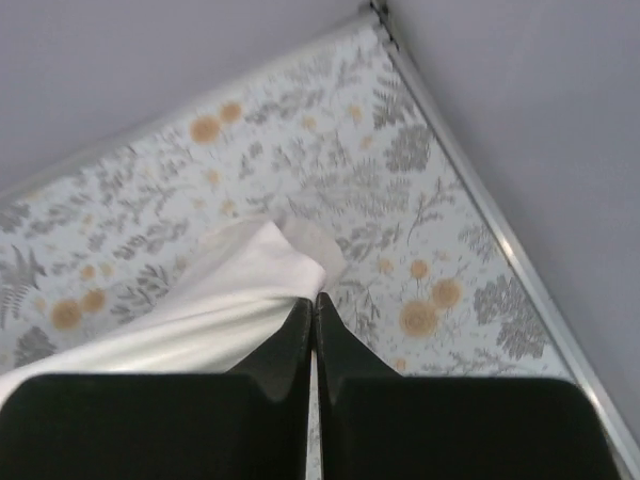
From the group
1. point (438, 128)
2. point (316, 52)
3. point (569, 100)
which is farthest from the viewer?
point (316, 52)

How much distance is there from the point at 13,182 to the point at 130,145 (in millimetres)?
177

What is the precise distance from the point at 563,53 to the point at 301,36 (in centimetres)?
35.6

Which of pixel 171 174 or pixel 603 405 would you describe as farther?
pixel 171 174

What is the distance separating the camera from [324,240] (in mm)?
484

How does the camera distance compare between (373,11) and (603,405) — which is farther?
(373,11)

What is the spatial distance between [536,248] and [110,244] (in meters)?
0.505

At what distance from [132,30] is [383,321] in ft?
1.349

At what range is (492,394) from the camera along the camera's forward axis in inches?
1.28

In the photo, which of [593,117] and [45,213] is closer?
[593,117]

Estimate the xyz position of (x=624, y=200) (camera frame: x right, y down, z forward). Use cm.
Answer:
(21.7, -2.8, 29.6)

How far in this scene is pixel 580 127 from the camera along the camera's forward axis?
30.7cm

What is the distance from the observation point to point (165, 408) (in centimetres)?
3.2

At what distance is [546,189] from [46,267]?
0.588 meters

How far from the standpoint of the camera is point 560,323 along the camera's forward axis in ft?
1.428

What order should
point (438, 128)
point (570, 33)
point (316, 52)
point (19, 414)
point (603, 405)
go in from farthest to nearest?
point (316, 52), point (438, 128), point (603, 405), point (570, 33), point (19, 414)

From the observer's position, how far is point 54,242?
54.1 centimetres

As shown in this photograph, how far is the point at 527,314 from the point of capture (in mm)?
436

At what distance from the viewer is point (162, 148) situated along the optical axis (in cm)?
54.9

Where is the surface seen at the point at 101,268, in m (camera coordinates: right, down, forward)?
(-0.275, 0.036, 0.522)

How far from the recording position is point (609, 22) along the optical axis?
0.808ft

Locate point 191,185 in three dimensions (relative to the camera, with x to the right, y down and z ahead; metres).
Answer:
(-0.163, -0.069, 0.530)

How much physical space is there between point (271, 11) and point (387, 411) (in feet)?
1.804
